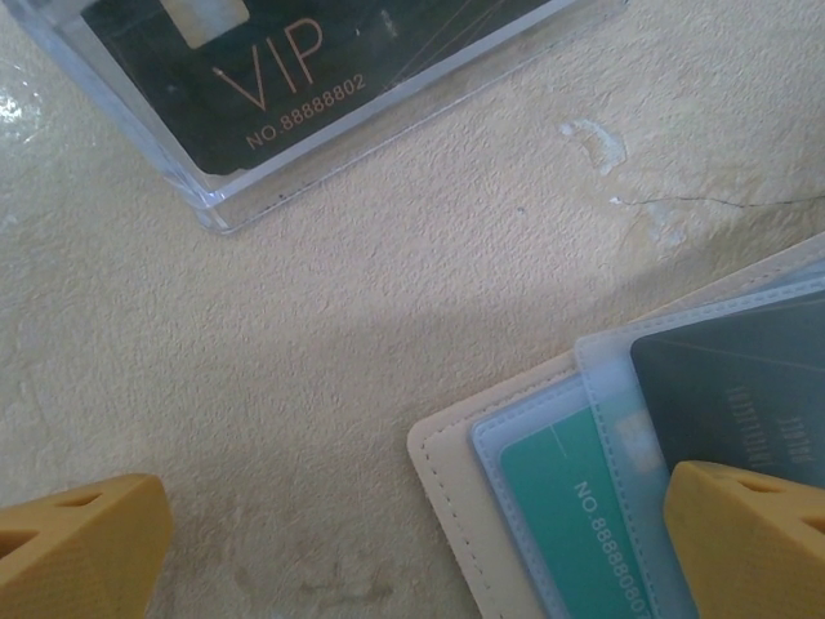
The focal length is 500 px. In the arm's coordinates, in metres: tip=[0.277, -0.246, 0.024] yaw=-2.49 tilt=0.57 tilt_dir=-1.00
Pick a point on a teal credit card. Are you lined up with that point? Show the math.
Teal credit card: pixel (539, 451)
Spot straight below the gripper: (409, 479)
Gap right in the picture ≈ 0.026 m
Gap up in the picture ≈ 0.006 m
Picture right, in the arm's axes = (cos(yaw), sin(yaw)) = (cos(-2.49), sin(-2.49)) = (-0.795, -0.606)
Picture up, in the arm's axes = (-sin(yaw), cos(yaw)) = (0.606, -0.795)
Move = gap right * picture right + gap up * picture up = 0.026 * (-0.795, -0.606) + 0.006 * (0.606, -0.795) = (-0.017, -0.021) m
New position = tip + move = (0.277, -0.246) + (-0.017, -0.021) = (0.260, -0.267) m
Length of the move = sqrt((-0.017)^2 + (-0.021)^2) = 0.027 m
Lined up (within 0.02 m)? 0.027 >= 0.02, so no
